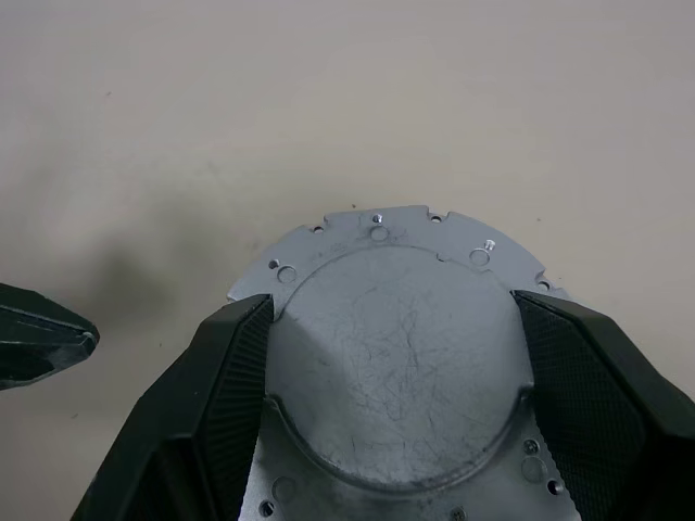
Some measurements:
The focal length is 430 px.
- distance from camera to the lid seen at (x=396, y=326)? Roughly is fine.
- 4 inches
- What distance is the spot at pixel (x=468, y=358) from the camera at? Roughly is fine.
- 4 inches
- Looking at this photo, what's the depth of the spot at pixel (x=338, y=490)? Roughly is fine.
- 3 inches
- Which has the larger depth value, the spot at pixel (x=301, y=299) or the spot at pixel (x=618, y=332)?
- The spot at pixel (x=301, y=299)
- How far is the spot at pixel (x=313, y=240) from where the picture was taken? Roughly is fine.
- 4 inches
